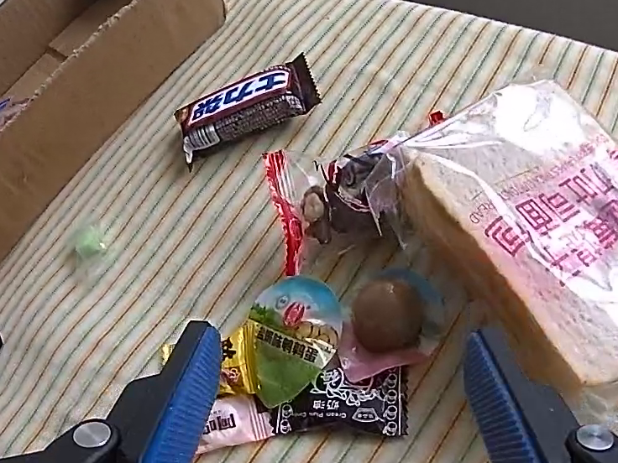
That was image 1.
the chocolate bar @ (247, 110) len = 71 mm
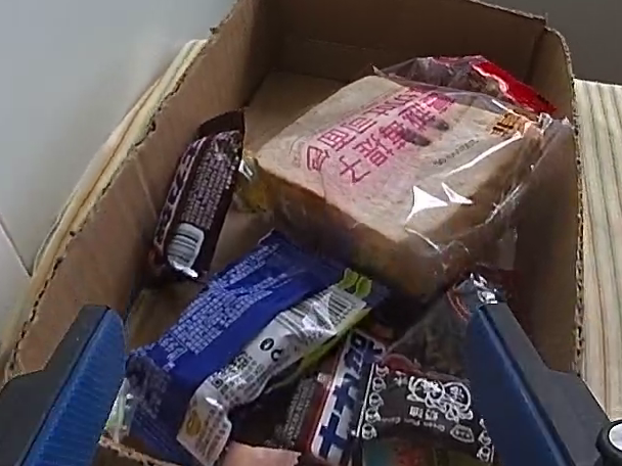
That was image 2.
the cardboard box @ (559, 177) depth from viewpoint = 243 mm
